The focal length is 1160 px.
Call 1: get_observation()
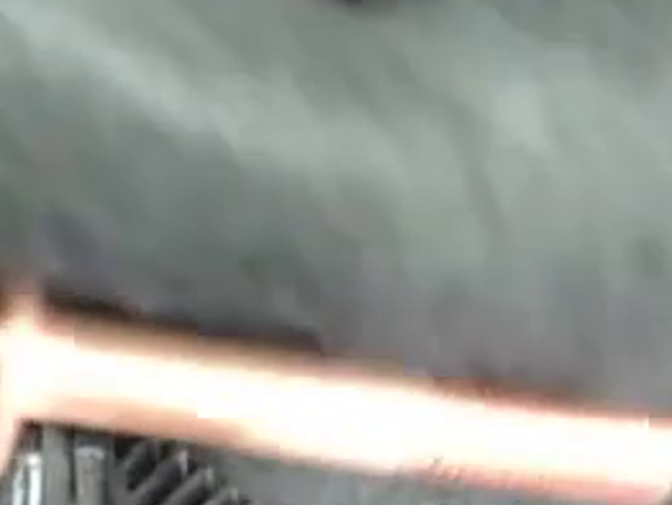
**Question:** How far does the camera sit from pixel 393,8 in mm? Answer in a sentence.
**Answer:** Pixel 393,8 is at a depth of 96 millimeters.

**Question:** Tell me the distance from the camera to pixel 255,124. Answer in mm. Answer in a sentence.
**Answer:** Looking through the camera, pixel 255,124 is about 93 millimeters away.

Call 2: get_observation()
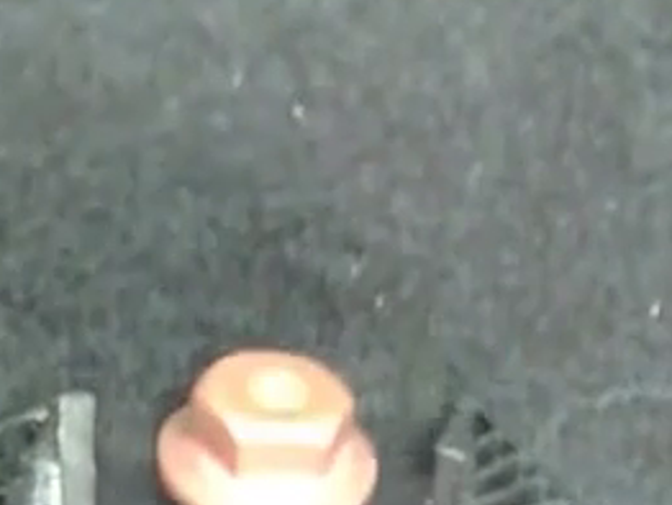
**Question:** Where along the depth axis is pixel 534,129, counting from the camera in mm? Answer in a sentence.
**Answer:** Pixel 534,129 is at a depth of 129 millimeters.

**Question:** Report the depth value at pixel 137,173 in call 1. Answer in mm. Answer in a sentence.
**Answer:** Seen from the camera, pixel 137,173 in call 1 lies at a depth of 93 millimeters.

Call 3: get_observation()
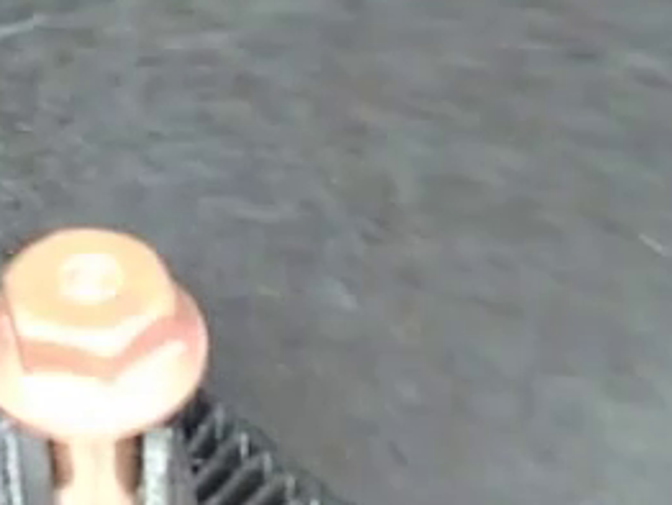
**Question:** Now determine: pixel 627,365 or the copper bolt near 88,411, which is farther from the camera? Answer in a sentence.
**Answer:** Between pixel 627,365 and the copper bolt near 88,411, the one lying at greater depth is pixel 627,365.

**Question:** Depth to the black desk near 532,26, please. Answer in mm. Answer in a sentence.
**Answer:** The distance from the camera to the black desk near 532,26 comes out to 116 millimeters.

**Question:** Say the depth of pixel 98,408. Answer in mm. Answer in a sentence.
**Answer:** The z-distance from the camera to pixel 98,408 is 107 millimeters.

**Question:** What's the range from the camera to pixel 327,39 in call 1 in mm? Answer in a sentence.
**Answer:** Pixel 327,39 in call 1 sits 94 millimeters from the camera.

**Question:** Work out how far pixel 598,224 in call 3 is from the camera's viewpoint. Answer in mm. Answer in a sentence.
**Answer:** Along the camera's viewing axis, pixel 598,224 in call 3 is 131 millimeters out.

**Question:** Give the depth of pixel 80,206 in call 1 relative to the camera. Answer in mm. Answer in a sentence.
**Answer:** Pixel 80,206 in call 1 appears at a camera distance of 95 millimeters.

